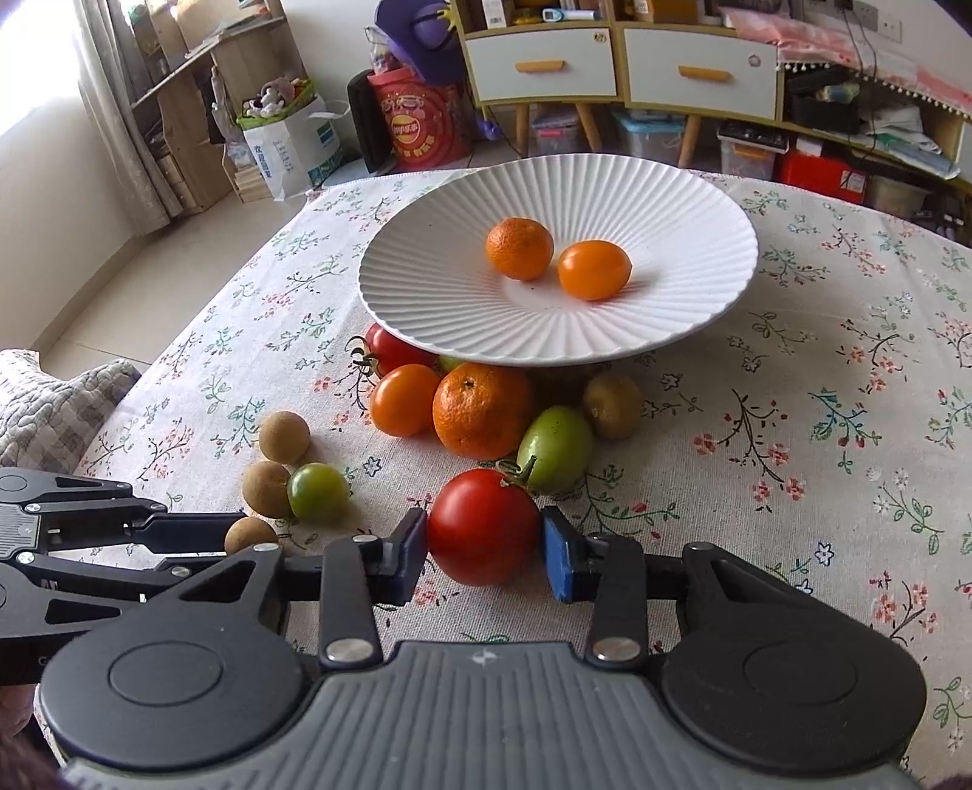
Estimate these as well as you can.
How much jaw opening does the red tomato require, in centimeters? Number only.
3.3

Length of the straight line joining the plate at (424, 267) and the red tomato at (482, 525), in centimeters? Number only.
16.9

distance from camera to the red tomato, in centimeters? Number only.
12.1

